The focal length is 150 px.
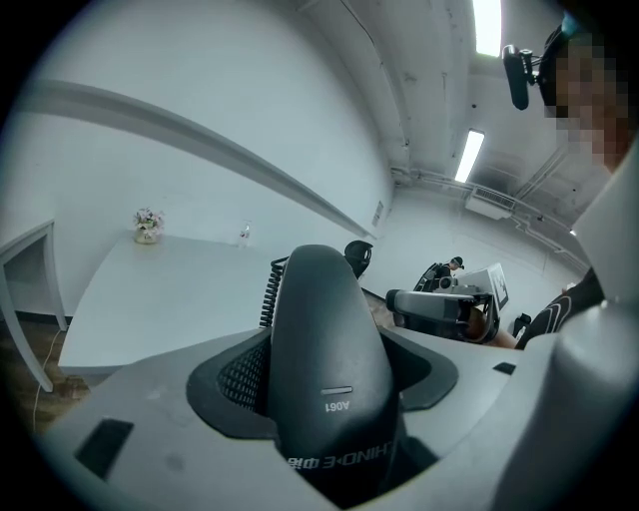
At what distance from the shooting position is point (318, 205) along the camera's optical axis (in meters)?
1.897

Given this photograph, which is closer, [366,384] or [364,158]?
[366,384]

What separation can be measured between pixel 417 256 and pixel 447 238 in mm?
890

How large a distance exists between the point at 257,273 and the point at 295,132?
1.215m

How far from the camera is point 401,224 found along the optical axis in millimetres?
3653

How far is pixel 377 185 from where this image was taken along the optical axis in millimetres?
2785

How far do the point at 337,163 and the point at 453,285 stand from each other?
1894 millimetres

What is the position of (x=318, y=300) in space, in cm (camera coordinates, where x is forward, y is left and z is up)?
(9.8, 0.3, -3.1)

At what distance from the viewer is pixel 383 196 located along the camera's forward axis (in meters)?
3.249

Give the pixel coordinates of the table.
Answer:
(169,290)

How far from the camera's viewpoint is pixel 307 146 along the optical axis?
4.085 feet

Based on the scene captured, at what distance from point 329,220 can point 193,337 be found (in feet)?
6.947

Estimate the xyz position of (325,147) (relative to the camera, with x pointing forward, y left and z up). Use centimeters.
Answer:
(142.2, -3.6, 116.1)

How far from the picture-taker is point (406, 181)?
336.2cm

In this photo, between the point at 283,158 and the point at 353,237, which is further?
the point at 353,237

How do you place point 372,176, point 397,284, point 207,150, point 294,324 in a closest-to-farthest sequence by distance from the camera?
1. point 294,324
2. point 207,150
3. point 372,176
4. point 397,284

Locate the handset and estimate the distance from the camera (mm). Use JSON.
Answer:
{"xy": [324, 370], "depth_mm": 67}

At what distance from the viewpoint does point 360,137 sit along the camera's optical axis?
5.987 feet

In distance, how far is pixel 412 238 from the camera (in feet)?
11.466
